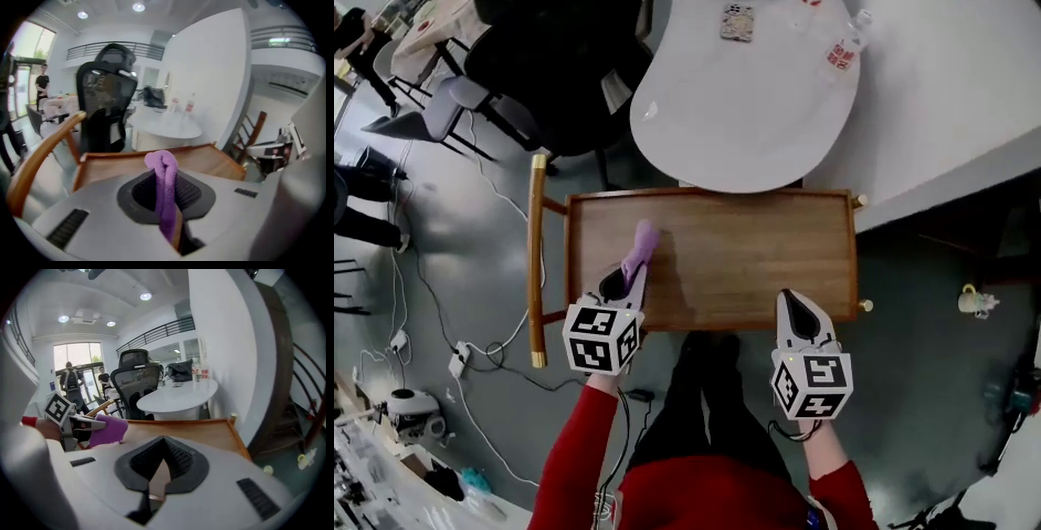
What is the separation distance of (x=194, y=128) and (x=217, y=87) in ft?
1.441

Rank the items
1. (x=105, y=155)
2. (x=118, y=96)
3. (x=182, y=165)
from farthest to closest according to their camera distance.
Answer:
1. (x=118, y=96)
2. (x=182, y=165)
3. (x=105, y=155)

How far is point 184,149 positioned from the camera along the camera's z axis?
0.355 m

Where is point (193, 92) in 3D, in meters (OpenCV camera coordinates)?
(0.357, -0.428, 0.810)

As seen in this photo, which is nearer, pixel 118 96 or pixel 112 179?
pixel 112 179

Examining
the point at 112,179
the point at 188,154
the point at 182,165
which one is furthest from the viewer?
the point at 188,154

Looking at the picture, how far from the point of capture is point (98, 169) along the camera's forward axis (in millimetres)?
165

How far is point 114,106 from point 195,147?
62.1cm

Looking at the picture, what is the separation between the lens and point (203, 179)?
0.205ft

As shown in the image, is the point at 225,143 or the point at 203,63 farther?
the point at 203,63

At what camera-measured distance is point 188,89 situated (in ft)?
2.986

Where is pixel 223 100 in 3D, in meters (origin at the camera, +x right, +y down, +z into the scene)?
(0.448, -0.217, 0.466)

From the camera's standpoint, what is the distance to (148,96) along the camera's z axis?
77.9cm

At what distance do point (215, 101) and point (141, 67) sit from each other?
13.184 ft

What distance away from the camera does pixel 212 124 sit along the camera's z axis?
55.4 centimetres

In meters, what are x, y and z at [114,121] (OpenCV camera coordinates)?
(-0.362, -0.053, 0.513)

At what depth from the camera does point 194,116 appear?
30.24 inches

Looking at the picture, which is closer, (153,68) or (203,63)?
(203,63)

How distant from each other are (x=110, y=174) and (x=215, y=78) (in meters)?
0.907

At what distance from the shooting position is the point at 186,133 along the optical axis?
0.327 metres

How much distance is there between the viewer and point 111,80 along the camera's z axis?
34.7cm

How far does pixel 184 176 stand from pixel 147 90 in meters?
0.833

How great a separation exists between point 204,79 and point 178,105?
1.782 feet
